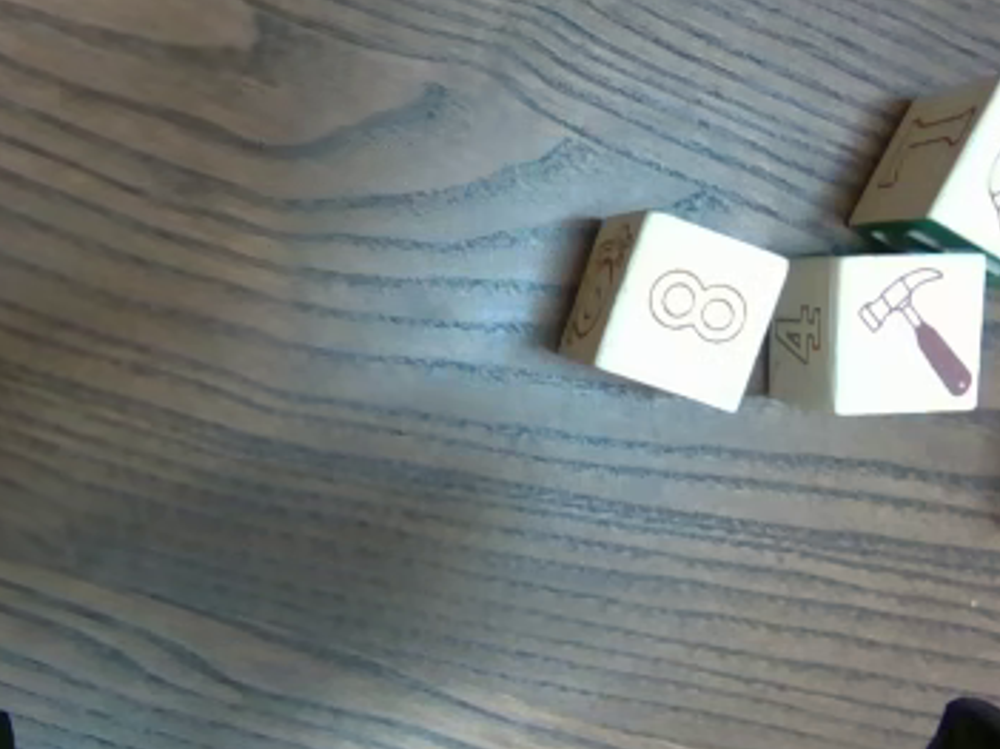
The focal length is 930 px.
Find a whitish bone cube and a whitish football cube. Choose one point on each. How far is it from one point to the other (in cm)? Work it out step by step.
Whitish bone cube: pixel (876, 320), depth: about 17.8 cm
Whitish football cube: pixel (668, 323), depth: about 17.1 cm
Offset in the image plane: about 4.2 cm
Depth offset = 17.8 - 17.1 = 0.7 cm
Straight-line distance = sqrt(offset in the image plane^2 + depth offset^2) = sqrt(4.2^2 + 0.7^2) = 4.3 cm
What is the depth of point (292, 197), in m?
0.190
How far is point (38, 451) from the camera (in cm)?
19.2
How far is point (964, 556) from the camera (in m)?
0.219
